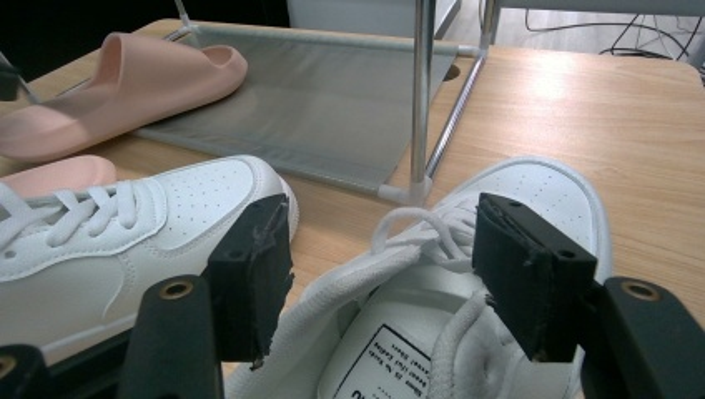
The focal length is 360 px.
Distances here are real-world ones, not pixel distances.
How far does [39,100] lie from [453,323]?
1.803 ft

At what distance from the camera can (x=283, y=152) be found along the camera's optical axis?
33.5cm

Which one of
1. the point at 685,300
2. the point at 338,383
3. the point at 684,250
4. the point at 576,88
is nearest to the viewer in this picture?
the point at 338,383

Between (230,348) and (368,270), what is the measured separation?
0.172 feet

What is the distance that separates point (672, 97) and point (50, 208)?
1.626 ft

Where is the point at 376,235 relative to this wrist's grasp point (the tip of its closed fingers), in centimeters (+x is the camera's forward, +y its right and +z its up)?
(1.8, 0.0, -0.7)

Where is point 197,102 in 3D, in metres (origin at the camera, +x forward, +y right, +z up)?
(0.389, -0.167, 0.104)

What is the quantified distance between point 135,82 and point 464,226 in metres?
0.359

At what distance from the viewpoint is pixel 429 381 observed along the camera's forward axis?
0.293 feet

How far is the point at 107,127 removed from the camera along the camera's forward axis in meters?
0.362

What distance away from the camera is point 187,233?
0.201 m

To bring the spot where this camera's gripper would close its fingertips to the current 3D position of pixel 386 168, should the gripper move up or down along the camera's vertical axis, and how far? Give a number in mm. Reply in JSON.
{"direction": "up", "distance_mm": 32}

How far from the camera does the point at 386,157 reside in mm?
315

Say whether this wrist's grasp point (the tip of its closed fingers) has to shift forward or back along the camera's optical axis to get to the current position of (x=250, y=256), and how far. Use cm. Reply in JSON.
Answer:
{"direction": "back", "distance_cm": 4.1}

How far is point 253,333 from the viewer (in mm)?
73

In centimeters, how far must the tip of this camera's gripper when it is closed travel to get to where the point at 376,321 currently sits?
5.9

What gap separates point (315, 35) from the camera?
515 millimetres

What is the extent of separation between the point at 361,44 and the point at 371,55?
3.7 cm

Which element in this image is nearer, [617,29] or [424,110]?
[424,110]

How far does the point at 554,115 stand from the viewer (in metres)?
0.338

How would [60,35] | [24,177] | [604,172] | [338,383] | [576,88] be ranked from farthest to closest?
1. [60,35]
2. [576,88]
3. [24,177]
4. [604,172]
5. [338,383]

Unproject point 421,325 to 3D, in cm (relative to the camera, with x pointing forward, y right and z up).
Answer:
(14.4, 2.8, -5.0)

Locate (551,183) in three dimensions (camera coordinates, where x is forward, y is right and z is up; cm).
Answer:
(19.9, 11.0, 0.8)

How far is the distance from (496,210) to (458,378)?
0.140ft

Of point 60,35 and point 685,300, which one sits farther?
point 60,35

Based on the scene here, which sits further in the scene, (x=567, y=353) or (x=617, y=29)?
(x=617, y=29)

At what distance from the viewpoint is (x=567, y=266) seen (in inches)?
2.58
